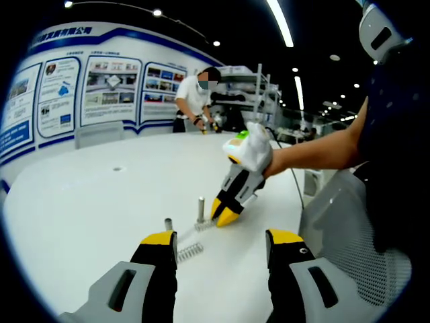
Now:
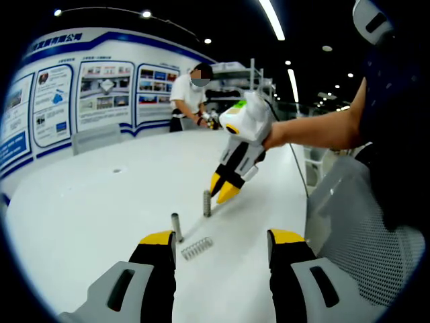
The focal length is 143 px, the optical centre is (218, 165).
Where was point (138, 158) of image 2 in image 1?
[139, 158]
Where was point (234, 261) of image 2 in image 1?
[223, 268]
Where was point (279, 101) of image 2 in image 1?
[284, 107]
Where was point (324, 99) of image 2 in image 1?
[329, 109]
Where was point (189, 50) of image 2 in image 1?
[198, 52]
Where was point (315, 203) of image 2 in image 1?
[309, 217]
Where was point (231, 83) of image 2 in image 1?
[237, 87]
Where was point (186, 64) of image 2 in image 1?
[193, 65]
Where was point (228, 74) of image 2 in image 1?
[234, 77]
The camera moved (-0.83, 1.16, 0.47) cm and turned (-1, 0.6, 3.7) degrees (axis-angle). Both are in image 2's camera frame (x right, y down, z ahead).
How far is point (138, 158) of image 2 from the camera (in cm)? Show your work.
Same point in image 1: (139, 158)
Lens distortion: too large to triangulate
Estimated depth ≈ 58.0 cm
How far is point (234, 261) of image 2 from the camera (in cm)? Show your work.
Same point in image 1: (223, 268)
Lens distortion: too large to triangulate
Estimated depth ≈ 17.9 cm
